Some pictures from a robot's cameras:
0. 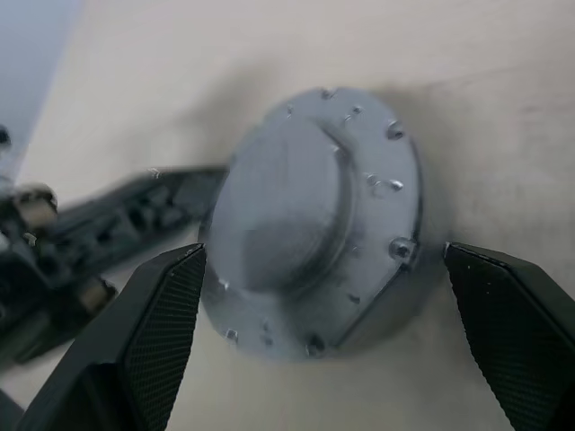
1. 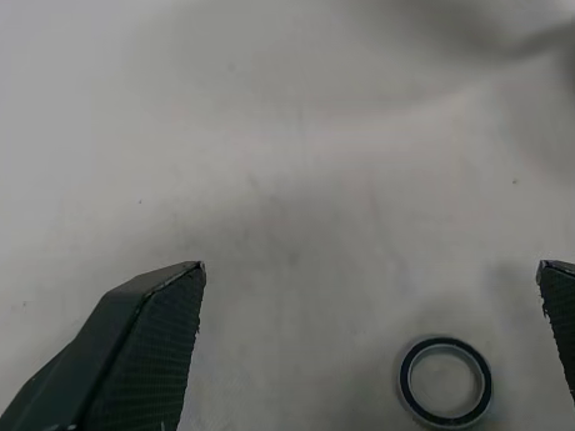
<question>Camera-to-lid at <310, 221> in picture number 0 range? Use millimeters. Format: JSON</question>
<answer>{"value_mm": 102}</answer>
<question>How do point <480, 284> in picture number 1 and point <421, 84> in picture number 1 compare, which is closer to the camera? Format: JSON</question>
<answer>{"value": "point <480, 284> in picture number 1"}</answer>
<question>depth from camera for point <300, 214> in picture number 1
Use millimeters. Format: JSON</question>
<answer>{"value_mm": 129}</answer>
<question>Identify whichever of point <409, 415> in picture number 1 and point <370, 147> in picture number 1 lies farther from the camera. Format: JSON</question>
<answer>{"value": "point <370, 147> in picture number 1"}</answer>
